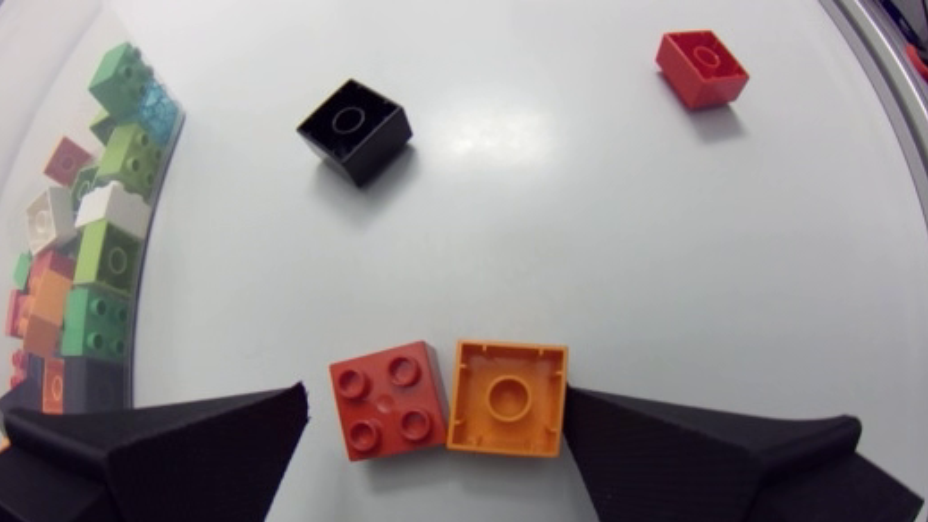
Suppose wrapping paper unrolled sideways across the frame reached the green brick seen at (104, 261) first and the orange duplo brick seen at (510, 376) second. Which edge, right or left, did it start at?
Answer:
left
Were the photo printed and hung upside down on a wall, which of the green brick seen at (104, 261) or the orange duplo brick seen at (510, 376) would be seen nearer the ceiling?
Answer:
the orange duplo brick
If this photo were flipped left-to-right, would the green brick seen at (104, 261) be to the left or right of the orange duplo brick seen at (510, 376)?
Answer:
right
